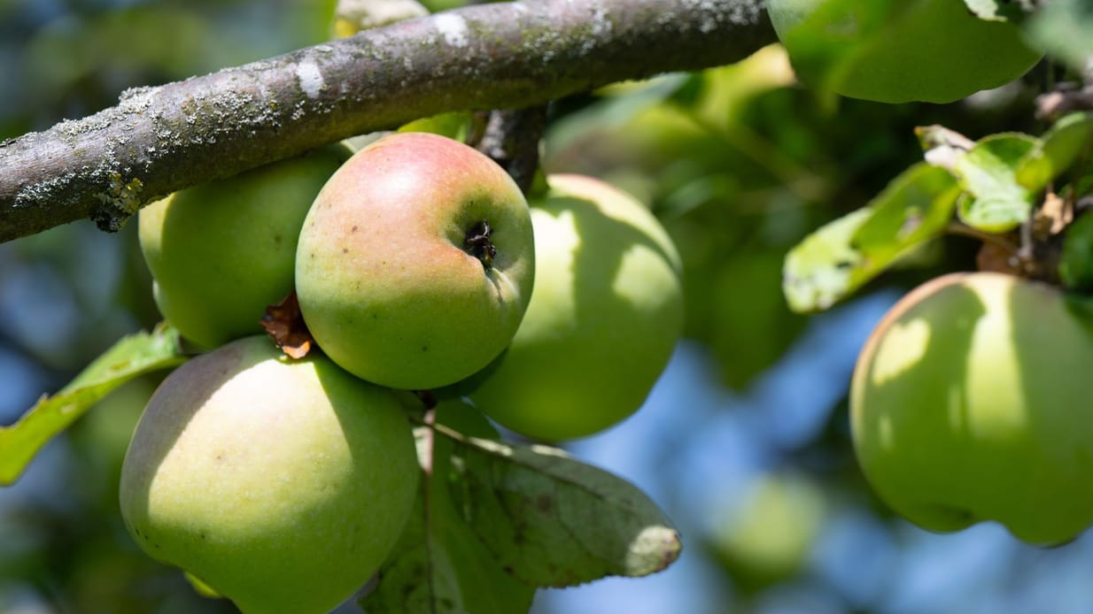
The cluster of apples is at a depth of 423 mm.
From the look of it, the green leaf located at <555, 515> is 490 mm from the camera.
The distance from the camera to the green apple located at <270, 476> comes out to 426 mm.
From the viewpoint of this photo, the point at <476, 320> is 425 mm away.
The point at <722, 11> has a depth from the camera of 519 mm.
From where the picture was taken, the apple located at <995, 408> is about 469 mm away.
